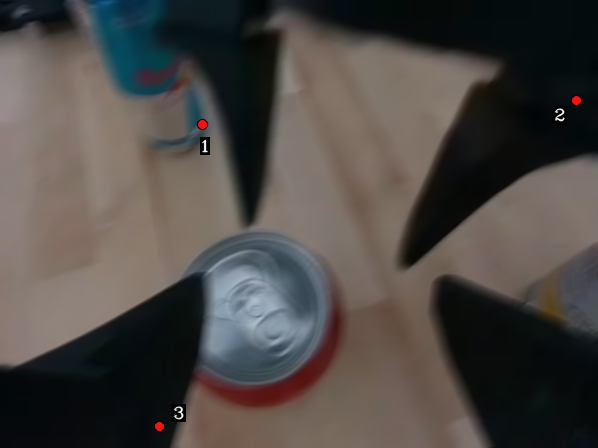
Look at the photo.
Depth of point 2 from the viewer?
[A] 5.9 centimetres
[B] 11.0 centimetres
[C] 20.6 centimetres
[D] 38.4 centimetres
B
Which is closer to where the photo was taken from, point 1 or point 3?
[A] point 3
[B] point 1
A
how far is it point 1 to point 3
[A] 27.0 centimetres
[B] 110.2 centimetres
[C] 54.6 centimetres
A
